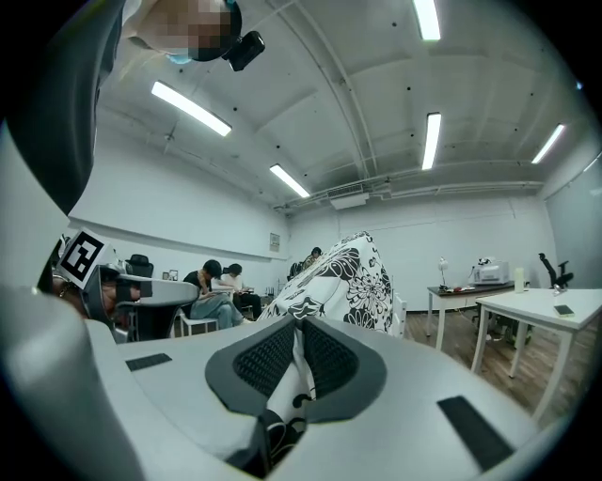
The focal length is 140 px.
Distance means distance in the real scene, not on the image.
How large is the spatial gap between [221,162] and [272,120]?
140.2cm

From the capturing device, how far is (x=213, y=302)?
4.554ft

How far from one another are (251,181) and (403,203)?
154.99 inches

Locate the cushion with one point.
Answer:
(343,278)

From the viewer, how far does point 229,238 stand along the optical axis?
10.027 feet

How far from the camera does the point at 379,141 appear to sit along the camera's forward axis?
93.05 inches

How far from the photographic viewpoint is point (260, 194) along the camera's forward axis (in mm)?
3756

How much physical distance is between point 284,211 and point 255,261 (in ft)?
6.57

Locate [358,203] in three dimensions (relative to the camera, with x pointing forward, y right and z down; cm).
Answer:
(357.8, 158.2, -108.6)

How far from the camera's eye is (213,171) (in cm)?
262.2

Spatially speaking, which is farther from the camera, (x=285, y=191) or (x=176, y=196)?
(x=285, y=191)

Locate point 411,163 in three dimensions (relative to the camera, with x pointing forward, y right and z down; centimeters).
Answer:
(278.5, 285.6, -204.9)

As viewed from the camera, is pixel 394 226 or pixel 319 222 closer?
pixel 394 226

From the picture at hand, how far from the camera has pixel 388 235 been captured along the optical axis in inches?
128.41

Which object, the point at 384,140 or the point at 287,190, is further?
the point at 287,190

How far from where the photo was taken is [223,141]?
2150mm

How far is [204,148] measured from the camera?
86.26 inches

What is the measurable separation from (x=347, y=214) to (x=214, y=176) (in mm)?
3619
